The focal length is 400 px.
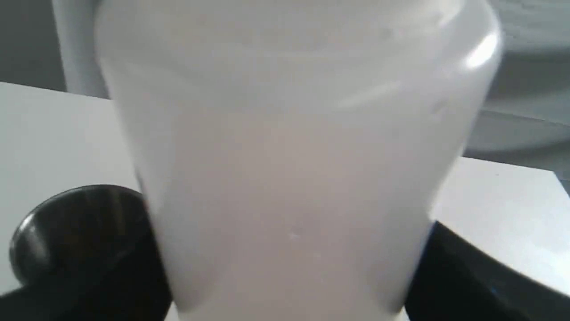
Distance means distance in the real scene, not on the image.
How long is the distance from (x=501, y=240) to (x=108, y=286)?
515 mm

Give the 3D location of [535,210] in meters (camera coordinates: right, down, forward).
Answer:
(0.336, 0.080, 0.539)

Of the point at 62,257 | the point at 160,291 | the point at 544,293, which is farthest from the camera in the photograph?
the point at 62,257

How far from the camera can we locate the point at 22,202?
1.315 ft

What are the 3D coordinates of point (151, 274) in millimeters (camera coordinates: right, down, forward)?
(-32, 30, 96)

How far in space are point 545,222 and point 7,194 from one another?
636 mm

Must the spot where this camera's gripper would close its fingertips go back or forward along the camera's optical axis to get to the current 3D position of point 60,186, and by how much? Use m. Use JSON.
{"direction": "forward", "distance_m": 0.302}

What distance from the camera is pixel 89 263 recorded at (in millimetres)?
83

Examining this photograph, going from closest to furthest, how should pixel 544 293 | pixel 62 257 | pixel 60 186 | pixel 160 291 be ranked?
pixel 544 293 < pixel 160 291 < pixel 62 257 < pixel 60 186

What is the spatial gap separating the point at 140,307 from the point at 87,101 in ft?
1.656

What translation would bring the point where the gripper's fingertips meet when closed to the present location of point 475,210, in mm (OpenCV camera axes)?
(244, 51, 399)

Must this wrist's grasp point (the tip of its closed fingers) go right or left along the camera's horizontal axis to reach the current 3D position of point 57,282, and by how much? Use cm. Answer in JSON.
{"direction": "left", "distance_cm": 4.4}

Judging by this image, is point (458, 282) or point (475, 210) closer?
point (458, 282)

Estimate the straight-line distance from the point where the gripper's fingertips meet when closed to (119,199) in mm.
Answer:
221

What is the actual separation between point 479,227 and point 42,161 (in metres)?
0.519

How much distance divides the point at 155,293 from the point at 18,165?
0.420 meters

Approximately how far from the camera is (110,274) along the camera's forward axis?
0.254 feet

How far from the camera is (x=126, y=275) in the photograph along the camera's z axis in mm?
83

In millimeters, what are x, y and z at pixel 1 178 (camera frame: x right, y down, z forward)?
(-296, 29, 417)

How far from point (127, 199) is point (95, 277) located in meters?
0.242

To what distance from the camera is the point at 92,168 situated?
44.8cm

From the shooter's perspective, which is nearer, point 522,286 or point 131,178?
point 522,286

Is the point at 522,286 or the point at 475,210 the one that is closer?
the point at 522,286

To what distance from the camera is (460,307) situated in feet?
0.266

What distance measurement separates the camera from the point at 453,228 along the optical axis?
48.9 cm

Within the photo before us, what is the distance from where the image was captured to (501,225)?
1.664 ft

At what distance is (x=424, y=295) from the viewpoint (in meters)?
0.099
